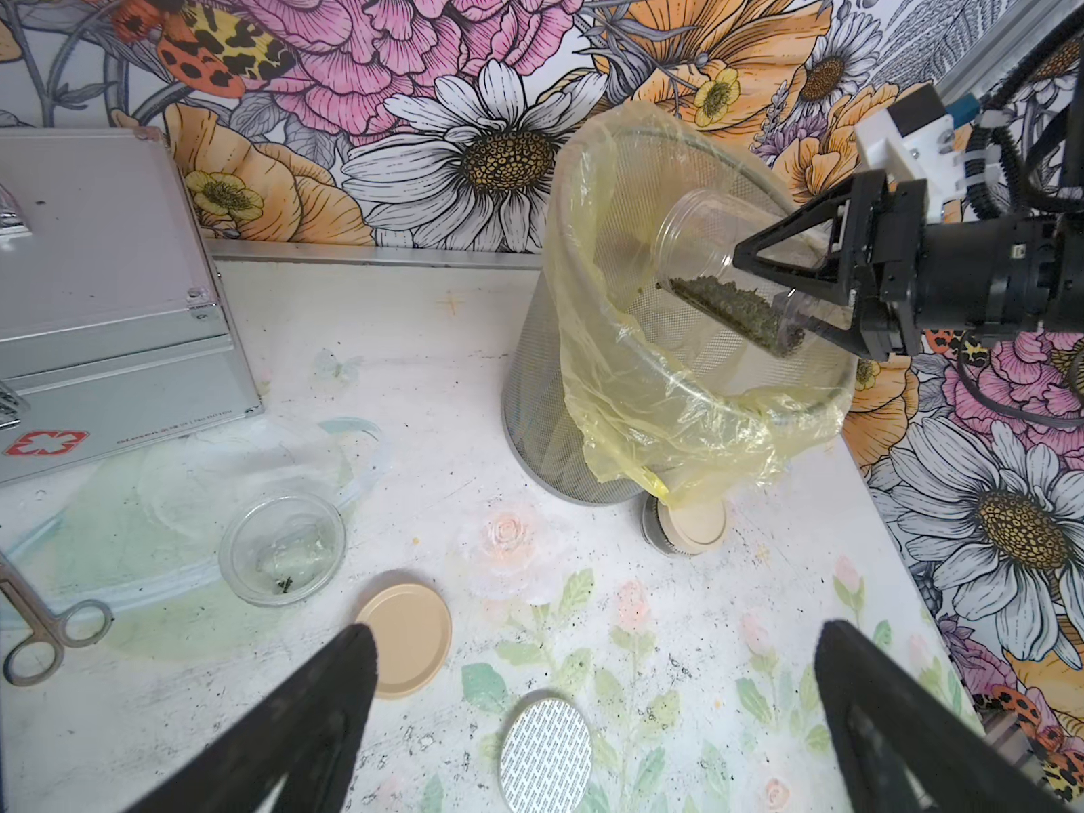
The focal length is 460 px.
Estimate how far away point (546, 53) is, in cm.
44.0
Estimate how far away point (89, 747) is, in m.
0.298
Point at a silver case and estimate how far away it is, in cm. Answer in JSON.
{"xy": [85, 281], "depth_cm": 27.6}
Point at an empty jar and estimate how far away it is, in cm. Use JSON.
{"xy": [282, 547], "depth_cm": 38.1}
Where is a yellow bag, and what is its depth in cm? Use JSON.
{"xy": [671, 421], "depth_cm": 26.9}
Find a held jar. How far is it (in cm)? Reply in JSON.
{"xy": [713, 261], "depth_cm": 35.9}
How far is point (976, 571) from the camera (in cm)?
66.0
